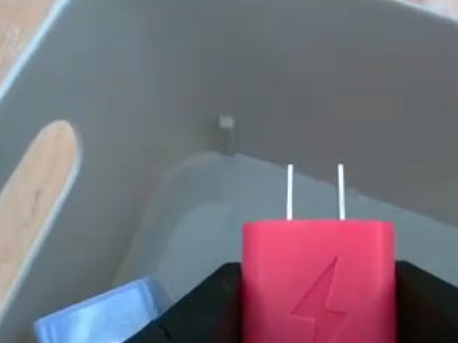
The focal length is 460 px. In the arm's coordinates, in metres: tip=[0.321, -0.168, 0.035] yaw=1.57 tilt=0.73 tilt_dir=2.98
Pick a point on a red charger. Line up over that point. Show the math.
Red charger: at (318, 313)
Where the gripper would land: (312, 278)
Error right in the image ≈ -0.002 m
Error up in the image ≈ -0.010 m
Image right, in the arm's axes = (cos(yaw), sin(yaw)) = (cos(1.57), sin(1.57)) = (0.001, 1.000)
Image up, in the arm's axes = (-sin(yaw), cos(yaw)) = (-1.000, 0.001)
Move = error right · image right + error up · image up = -0.002 · (0.001, 1.000) + (-0.010) · (-1.000, 0.001) = (0.010, -0.002) m
Goal = tip + move = (0.321, -0.168) + (0.010, -0.002) = (0.331, -0.170) m
Length of the move = √(0.010² + (-0.002)²) = 0.010 m
Lined up already (within 0.02 m)? 0.010 < 0.02, so yes
